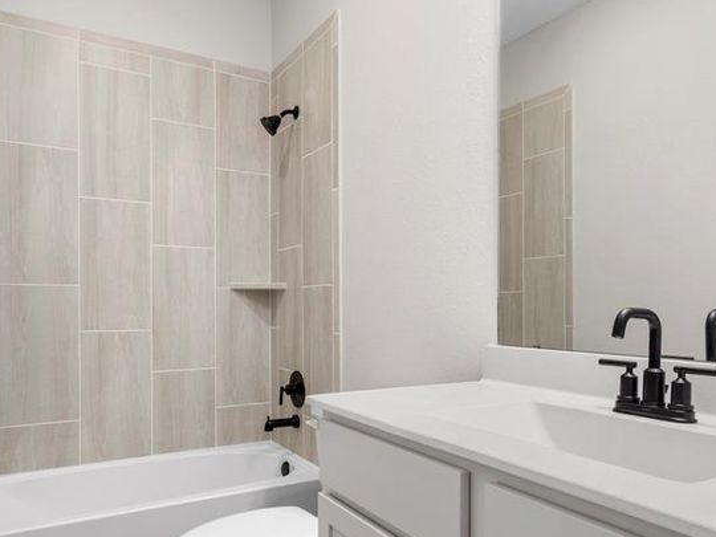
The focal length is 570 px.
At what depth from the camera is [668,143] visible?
110 centimetres

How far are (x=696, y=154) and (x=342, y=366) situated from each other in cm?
147

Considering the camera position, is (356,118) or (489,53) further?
(356,118)

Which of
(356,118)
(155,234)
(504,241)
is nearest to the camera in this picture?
(504,241)

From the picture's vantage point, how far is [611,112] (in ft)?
4.01

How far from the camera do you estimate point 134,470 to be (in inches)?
96.9

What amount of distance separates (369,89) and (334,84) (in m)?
0.31

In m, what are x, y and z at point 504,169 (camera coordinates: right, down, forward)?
(0.38, -0.25, 1.48)

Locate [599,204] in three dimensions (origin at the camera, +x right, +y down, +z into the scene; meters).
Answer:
(0.53, -0.14, 1.24)

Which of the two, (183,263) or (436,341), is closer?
(436,341)

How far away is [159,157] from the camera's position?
267cm

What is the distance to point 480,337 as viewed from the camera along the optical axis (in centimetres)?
151

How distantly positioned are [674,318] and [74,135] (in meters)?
2.40

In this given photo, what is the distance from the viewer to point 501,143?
148cm

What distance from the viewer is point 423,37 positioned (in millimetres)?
1770

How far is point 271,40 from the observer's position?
301 cm

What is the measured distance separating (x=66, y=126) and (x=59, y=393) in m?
1.13

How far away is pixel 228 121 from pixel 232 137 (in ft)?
0.25

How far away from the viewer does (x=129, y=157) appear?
2.61 m

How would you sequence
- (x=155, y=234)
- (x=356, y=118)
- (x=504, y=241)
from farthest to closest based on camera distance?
(x=155, y=234), (x=356, y=118), (x=504, y=241)

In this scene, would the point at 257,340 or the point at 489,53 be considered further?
the point at 257,340

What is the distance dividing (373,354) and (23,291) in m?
1.49

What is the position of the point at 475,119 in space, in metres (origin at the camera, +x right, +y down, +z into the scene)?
(0.32, -0.40, 1.56)
